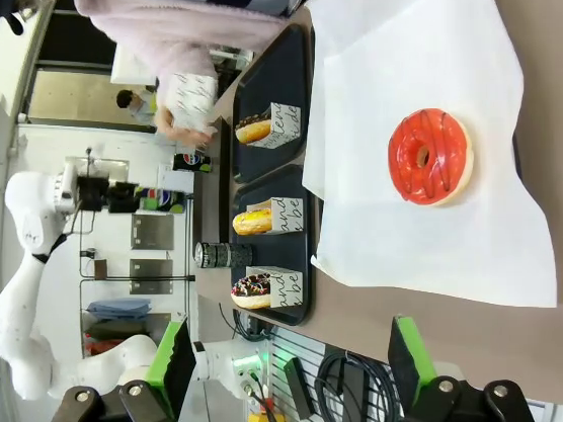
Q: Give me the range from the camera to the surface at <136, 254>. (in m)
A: The depth is 3.434 meters.
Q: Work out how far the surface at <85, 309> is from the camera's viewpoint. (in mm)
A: 3197 millimeters from the camera.
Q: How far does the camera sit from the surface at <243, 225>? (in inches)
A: Maybe 23.3 inches.
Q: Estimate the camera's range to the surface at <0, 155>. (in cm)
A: Roughly 281.5 centimeters from the viewpoint.
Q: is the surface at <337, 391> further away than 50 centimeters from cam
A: Yes.
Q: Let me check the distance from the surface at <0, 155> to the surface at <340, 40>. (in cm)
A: Best guess: 366.1 centimeters.
